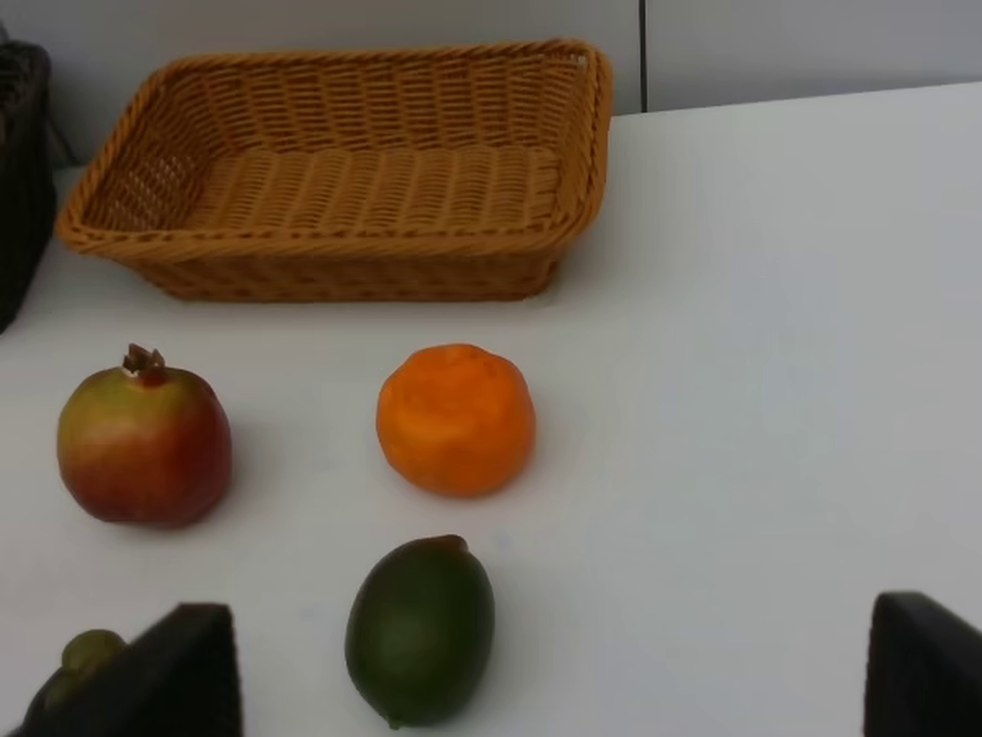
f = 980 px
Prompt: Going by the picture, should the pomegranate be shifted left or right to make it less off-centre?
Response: right

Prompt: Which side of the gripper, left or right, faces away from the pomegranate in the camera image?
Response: right

